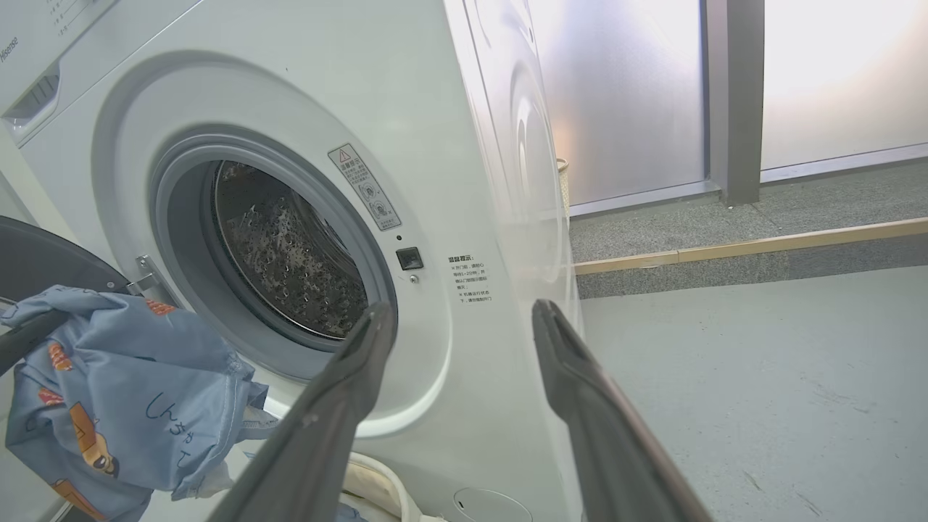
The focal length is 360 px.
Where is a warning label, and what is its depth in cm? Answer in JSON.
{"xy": [343, 156], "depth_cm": 29.4}
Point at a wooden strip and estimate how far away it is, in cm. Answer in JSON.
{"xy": [649, 259], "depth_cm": 81.4}
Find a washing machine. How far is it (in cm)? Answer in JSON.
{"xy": [288, 151], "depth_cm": 30.8}
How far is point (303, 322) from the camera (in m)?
0.545
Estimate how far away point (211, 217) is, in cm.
46.4
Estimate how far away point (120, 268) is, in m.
0.445
